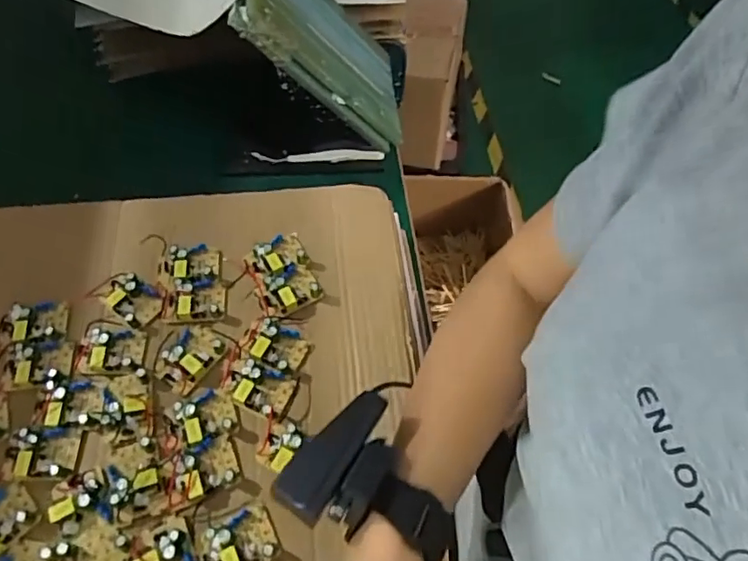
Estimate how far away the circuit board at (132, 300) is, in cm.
46.7
